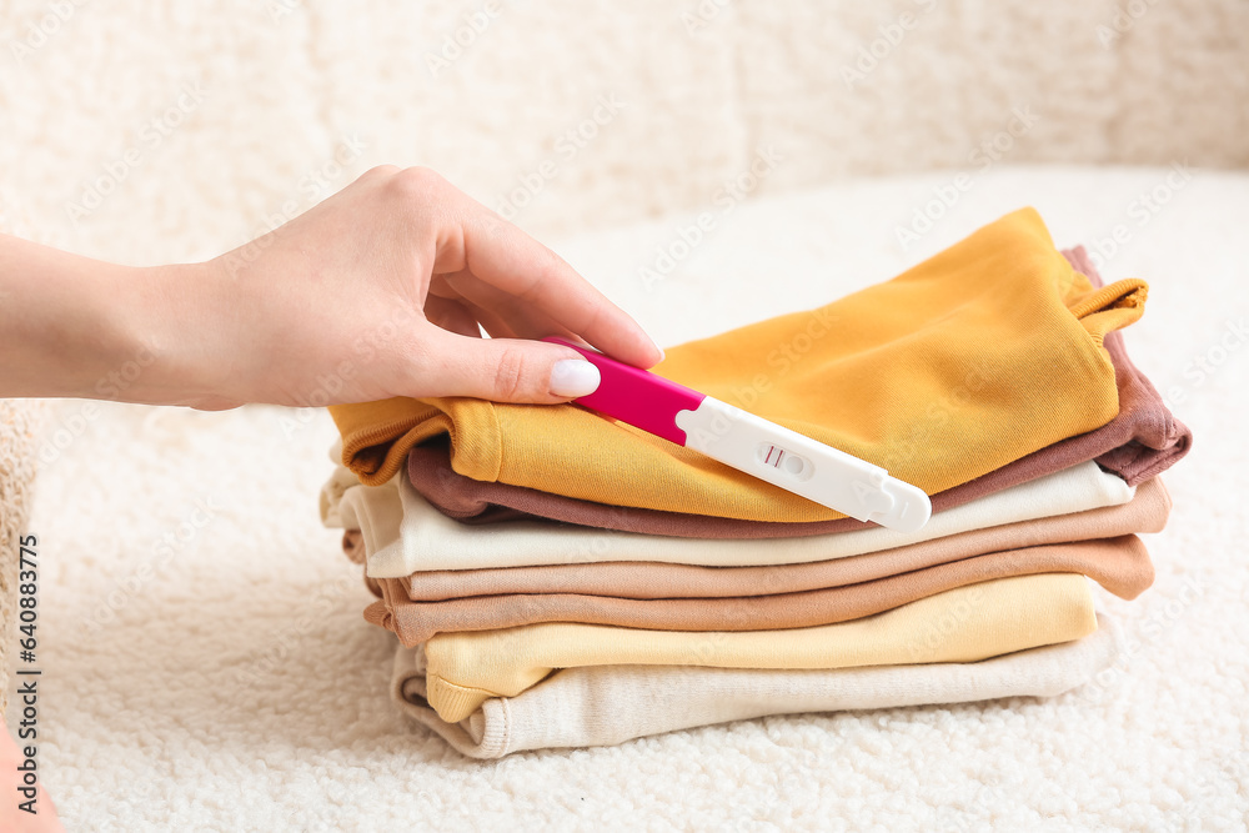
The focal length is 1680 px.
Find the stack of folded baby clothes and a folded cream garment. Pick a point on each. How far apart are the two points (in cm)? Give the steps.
Stack of folded baby clothes: pixel (758, 566), depth ≈ 52.6 cm
Folded cream garment: pixel (600, 543), depth ≈ 51.3 cm
Offset in the image plane ≈ 5.0 cm
Depth offset = 52.6 - 51.3 = 1.3 cm
Total distance = √(offset in the image plane² + depth offset²) = √(5.0² + 1.3²) = 5.2 cm
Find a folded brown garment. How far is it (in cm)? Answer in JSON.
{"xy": [787, 578], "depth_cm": 52.4}
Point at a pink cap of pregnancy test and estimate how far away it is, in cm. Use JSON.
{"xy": [636, 395], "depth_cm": 51.7}
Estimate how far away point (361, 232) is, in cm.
51.0
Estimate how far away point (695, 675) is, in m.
0.526
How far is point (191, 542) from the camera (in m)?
0.660
